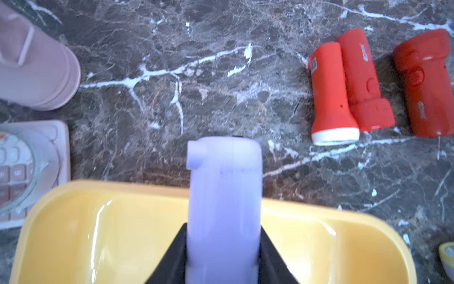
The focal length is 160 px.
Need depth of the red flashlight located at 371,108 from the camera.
Close to 18.5 centimeters.
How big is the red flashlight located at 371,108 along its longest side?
close to 11.9 centimeters
